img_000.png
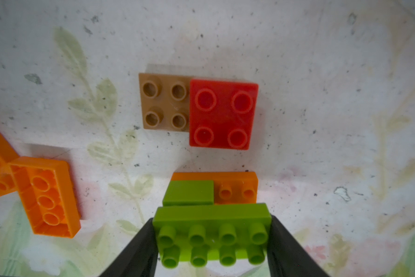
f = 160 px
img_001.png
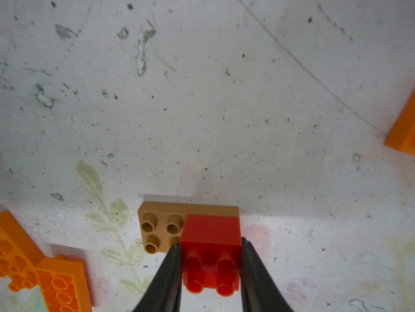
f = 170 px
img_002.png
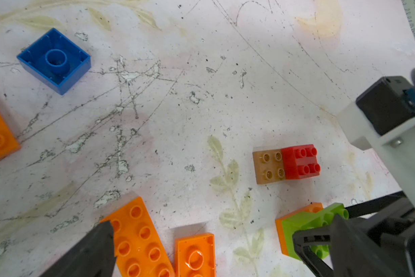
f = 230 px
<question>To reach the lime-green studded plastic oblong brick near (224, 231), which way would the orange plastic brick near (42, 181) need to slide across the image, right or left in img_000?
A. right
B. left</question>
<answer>A.</answer>
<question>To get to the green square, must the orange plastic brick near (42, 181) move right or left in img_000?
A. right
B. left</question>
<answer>A.</answer>
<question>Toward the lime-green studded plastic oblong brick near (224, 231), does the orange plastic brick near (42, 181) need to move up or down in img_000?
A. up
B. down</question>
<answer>B.</answer>
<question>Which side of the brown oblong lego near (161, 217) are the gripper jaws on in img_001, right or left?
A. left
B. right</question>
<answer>B.</answer>
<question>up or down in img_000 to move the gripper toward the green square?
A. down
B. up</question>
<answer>B.</answer>
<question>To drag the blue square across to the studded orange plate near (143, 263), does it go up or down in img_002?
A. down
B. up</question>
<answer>A.</answer>
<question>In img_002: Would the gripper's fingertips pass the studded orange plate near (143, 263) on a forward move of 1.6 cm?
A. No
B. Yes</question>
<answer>A.</answer>
